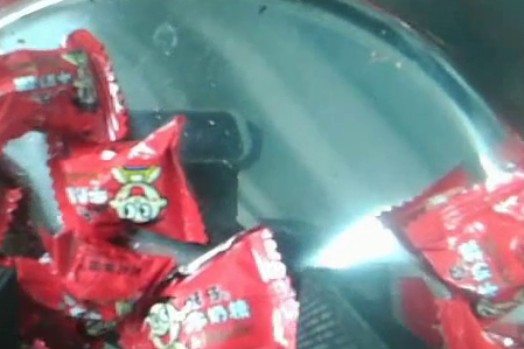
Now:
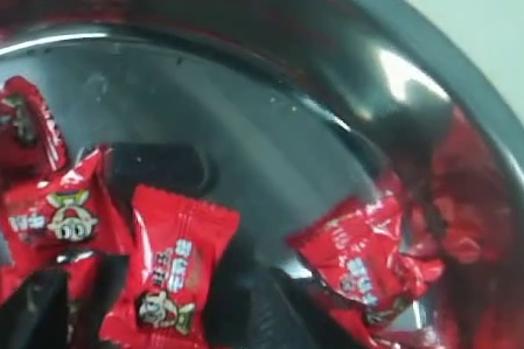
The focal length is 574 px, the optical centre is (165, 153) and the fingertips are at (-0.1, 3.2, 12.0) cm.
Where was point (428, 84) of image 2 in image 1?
out of view
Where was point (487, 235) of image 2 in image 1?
out of view
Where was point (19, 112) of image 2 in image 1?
[81, 71]
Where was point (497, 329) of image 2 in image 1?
out of view
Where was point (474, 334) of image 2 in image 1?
out of view
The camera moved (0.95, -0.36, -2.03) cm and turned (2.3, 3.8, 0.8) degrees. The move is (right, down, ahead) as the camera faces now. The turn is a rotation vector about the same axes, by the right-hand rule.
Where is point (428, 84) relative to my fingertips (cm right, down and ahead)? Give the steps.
In image 1: out of view, so can't triangulate
Estimated depth ≈ 13.7 cm
Right of the camera = (x - centre x) · depth / focal length = (428 - 165) · 13.7 / 574 = 6.3 cm
Down from the camera = (y - centre y) · depth / focal length = (84 - 153) · 13.7 / 574 = -1.6 cm
From the fingertips = (right, down, depth) - fingertips = (6.3, -1.6, 13.7) - (-0.1, 3.2, 12.0) = (6.4, -4.8, 1.7) cm
If I closed now, would that point be between the fingertips? no
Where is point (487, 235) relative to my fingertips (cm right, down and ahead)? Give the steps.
In image 1: out of view, so can't triangulate
Estimated depth ≈ 14.4 cm
Right of the camera = (x - centre x) · depth / focal length = (487 - 165) · 14.4 / 574 = 8.1 cm
Down from the camera = (y - centre y) · depth / focal length = (235 - 153) · 14.4 / 574 = 2.1 cm
From the fingertips = (right, down, depth) - fingertips = (8.1, 2.1, 14.4) - (-0.1, 3.2, 12.0) = (8.2, -1.1, 2.4) cm
If I closed now, would that point be between the fingertips? no
